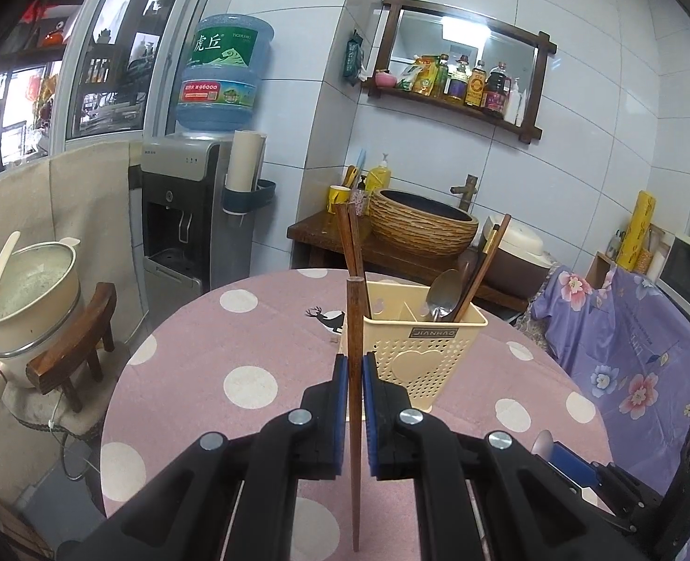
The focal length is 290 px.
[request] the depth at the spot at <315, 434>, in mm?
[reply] 71 millimetres, roughly.
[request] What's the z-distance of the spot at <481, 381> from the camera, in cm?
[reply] I'd say 40.7 centimetres.
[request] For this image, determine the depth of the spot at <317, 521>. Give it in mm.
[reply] The spot at <317, 521> sits about 194 millimetres away.
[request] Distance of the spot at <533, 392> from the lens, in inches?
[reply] About 15.4 inches from the camera.
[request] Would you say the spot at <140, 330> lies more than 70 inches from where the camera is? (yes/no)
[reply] No.
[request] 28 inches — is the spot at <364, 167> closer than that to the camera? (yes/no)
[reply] No.
